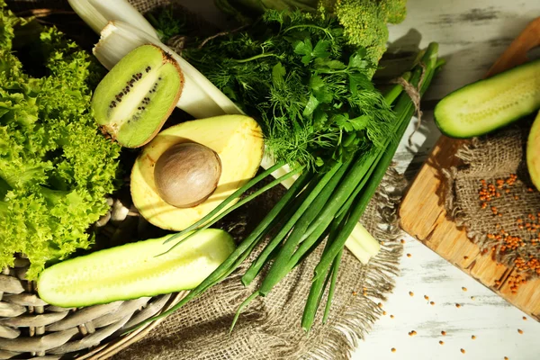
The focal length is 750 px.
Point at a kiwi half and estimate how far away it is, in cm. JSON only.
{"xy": [138, 95], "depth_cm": 48.9}
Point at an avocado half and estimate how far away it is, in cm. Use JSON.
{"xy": [209, 134], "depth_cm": 50.9}
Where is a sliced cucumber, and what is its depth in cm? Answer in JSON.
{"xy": [135, 270], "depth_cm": 51.7}
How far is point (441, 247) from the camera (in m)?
0.590
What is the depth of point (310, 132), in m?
0.507
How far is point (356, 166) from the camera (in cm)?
52.1
